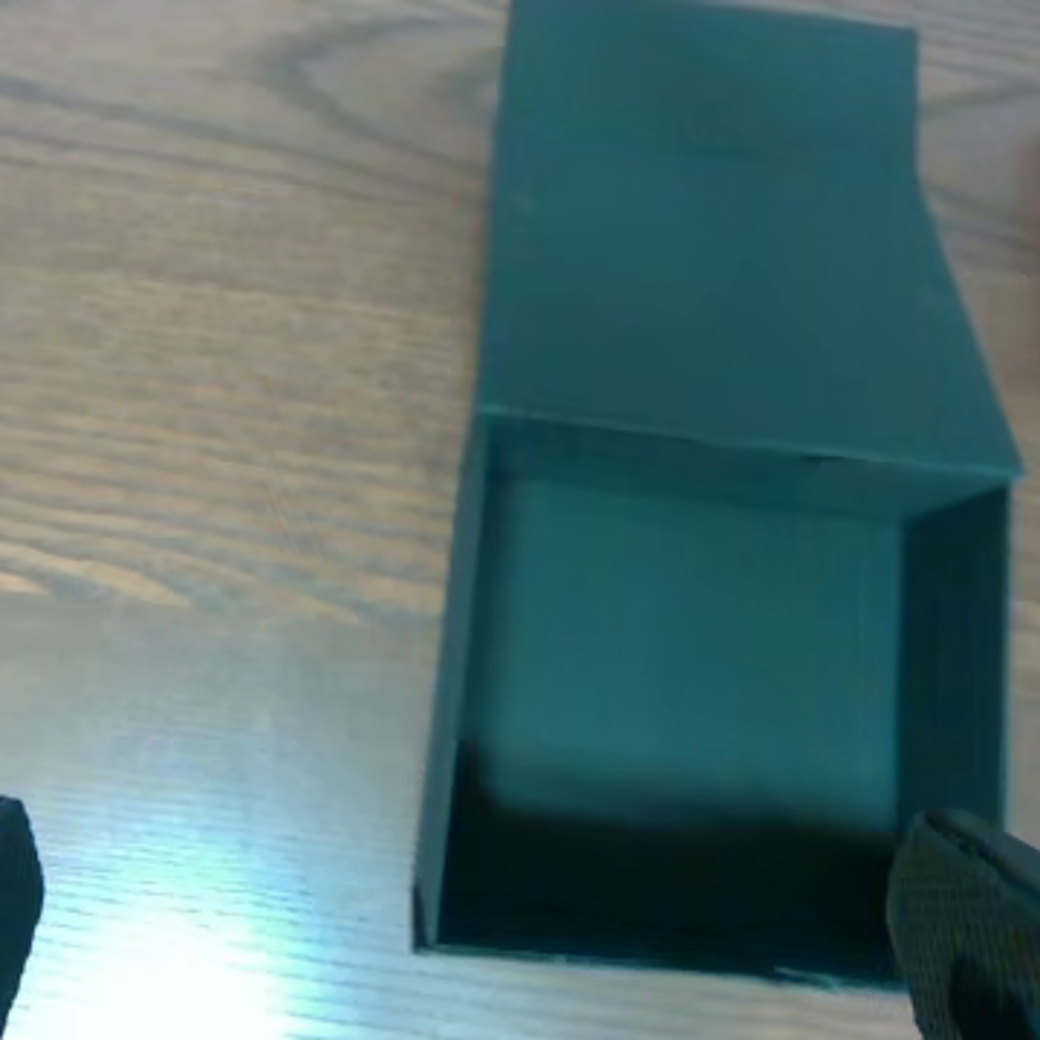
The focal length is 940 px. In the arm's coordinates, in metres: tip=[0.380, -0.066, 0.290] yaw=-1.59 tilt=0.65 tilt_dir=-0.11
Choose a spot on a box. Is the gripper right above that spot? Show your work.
Box: pixel (729, 593)
Spot straight below the gripper: (404, 736)
Error right in the picture: about 0.139 m
Error up in the picture: about 0.061 m
Picture right, in the arm's axes = (cos(yaw), sin(yaw)) = (cos(-1.59), sin(-1.59)) = (-0.019, -1.000)
Picture up, in the arm's axes = (-sin(yaw), cos(yaw)) = (1.000, -0.019)
Move = error right * picture right + error up * picture up = 0.139 * (-0.019, -1.000) + 0.061 * (1.000, -0.019) = (0.058, -0.140) m
Goal = tip + move = (0.380, -0.066) + (0.058, -0.140) = (0.438, -0.206) m
Distance to move = sqrt(0.058^2 + (-0.140)^2) = 0.152 m
Lined up (within 0.02 m)? 0.152 >= 0.02, so no
